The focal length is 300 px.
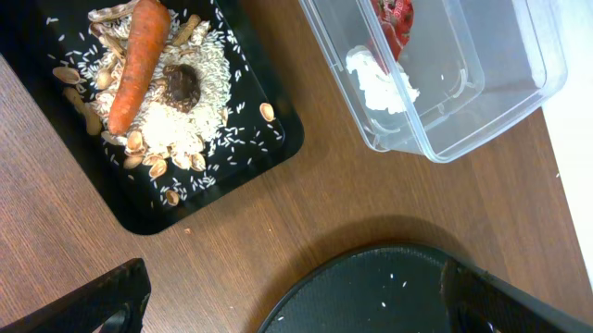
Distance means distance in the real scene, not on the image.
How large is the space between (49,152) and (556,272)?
692mm

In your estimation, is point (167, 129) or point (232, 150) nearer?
point (167, 129)

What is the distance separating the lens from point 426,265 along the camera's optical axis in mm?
395

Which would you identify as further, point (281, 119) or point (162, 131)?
point (281, 119)

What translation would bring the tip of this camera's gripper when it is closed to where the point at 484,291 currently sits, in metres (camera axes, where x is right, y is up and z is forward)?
(0.047, 0.003, -0.021)

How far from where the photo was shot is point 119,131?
0.264 metres

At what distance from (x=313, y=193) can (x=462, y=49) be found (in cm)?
26.5

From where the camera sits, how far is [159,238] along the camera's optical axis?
305 mm

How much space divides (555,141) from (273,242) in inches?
17.35

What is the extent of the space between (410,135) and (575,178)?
347 mm

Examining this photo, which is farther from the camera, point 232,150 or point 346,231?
point 346,231

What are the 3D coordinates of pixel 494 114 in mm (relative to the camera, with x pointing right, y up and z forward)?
(203, 55, 308)

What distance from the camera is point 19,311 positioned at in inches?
10.88

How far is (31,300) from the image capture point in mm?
278

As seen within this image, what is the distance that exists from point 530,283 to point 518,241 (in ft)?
0.247

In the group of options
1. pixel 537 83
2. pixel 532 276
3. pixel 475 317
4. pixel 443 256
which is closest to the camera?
pixel 475 317

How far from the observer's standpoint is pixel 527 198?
44.3 centimetres

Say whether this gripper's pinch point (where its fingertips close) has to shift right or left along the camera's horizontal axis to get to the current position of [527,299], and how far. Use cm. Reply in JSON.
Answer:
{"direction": "right", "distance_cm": 5.2}

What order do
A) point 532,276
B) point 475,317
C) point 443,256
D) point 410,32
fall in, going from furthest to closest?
point 532,276
point 443,256
point 410,32
point 475,317

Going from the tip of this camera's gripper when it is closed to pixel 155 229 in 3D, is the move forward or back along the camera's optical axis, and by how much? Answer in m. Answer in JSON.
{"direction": "forward", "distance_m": 0.186}

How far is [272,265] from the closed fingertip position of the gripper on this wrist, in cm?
25.9

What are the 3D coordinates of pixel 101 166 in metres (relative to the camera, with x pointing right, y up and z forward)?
(-0.182, 0.001, 0.277)

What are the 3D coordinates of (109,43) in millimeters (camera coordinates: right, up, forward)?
(-169, 112, 269)

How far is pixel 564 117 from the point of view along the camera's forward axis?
1.365 feet

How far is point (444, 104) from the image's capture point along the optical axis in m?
0.380

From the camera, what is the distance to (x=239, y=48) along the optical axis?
306 millimetres

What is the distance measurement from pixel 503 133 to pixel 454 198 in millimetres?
120
